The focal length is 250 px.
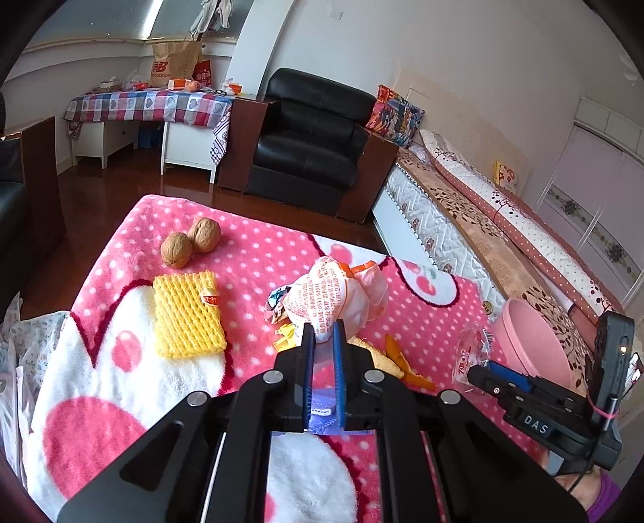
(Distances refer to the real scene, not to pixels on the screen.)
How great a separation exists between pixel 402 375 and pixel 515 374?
0.123 metres

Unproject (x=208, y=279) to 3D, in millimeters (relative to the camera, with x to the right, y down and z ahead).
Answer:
(-99, 12, 197)

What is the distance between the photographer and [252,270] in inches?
9.70

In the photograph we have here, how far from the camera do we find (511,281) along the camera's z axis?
20.27 inches

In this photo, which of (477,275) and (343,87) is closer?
(477,275)

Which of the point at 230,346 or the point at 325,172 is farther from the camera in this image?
the point at 325,172

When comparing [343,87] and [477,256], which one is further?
[343,87]

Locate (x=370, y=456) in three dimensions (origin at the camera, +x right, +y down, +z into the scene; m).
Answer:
(0.036, 0.145, 0.144)

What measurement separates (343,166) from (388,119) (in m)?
0.596

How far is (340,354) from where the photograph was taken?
9.3 centimetres

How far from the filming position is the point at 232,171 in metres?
1.222

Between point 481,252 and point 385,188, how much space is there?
0.835 m

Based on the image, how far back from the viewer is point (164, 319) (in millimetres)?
158

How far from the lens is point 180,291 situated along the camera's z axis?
0.180 m

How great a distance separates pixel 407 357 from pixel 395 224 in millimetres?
1027

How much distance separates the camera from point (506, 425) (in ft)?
0.603

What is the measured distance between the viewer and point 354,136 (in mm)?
1409

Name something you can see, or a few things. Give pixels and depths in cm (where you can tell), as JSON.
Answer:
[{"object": "crumpled white plastic bag", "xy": [322, 298], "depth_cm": 12.6}, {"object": "foil wrapper", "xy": [276, 300], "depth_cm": 21.8}, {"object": "pink basin", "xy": [531, 338]}, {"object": "yellow foam net", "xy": [185, 314]}, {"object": "pink dotted blanket", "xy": [258, 258], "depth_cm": 26.2}]
